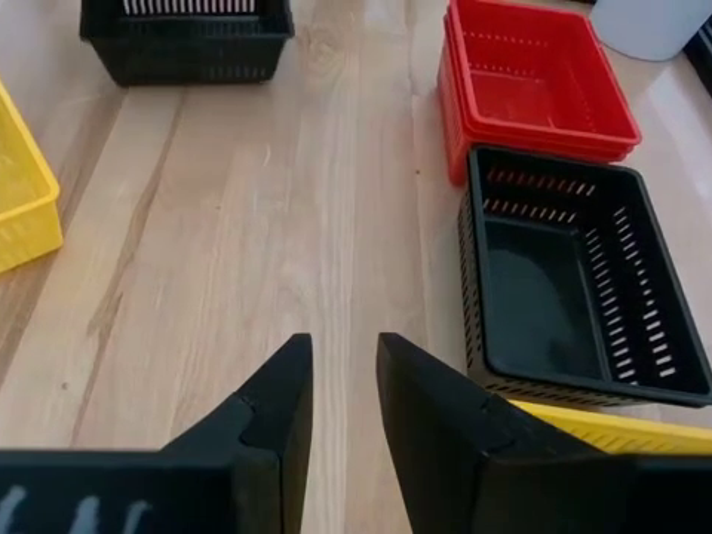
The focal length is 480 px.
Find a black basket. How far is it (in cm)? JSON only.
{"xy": [165, 42], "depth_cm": 34.7}
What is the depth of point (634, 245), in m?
0.289
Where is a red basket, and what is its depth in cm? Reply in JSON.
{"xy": [534, 98], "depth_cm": 41.4}
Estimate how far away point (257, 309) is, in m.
0.288
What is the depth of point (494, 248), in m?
0.329
